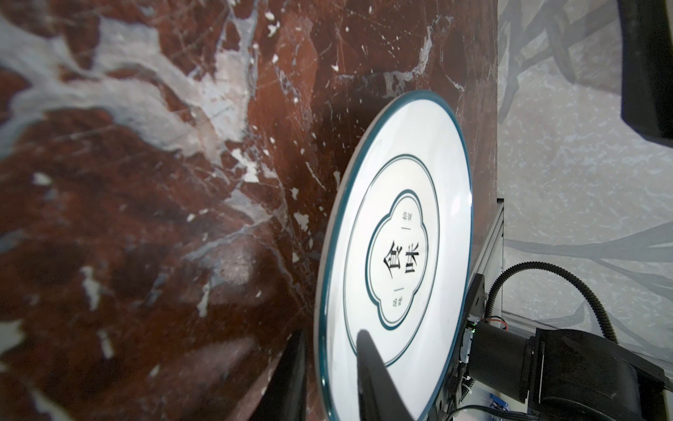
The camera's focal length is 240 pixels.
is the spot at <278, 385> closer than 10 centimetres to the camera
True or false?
true

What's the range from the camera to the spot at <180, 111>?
roughly 6.8 centimetres

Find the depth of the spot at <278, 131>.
roughly 9.2 centimetres

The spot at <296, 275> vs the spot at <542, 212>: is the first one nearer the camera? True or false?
true

